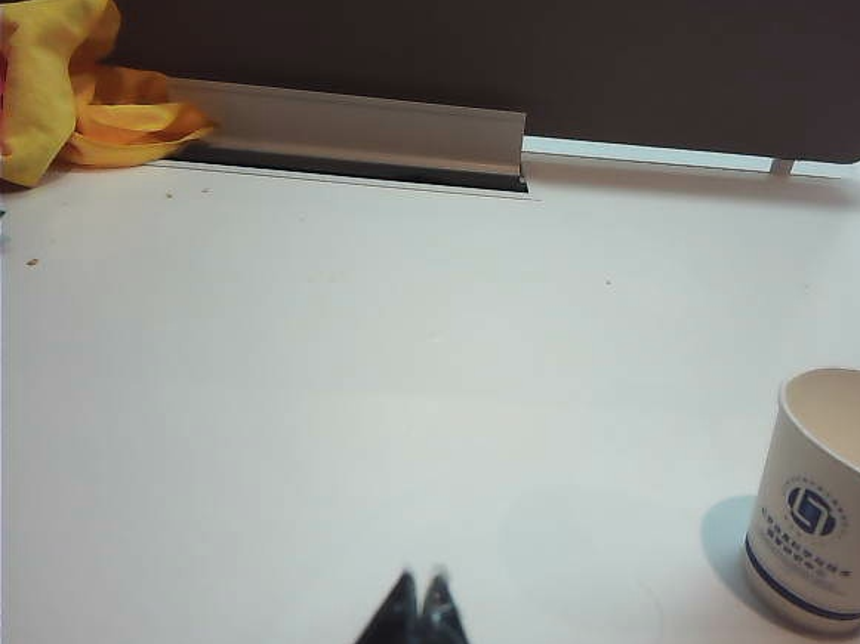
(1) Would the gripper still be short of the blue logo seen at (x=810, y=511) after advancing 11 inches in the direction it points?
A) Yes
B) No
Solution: B
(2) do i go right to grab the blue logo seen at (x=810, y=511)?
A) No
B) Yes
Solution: B
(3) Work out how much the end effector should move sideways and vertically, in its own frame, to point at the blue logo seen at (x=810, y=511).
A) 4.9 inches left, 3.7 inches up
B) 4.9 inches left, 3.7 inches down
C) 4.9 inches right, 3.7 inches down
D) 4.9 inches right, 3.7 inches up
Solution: C
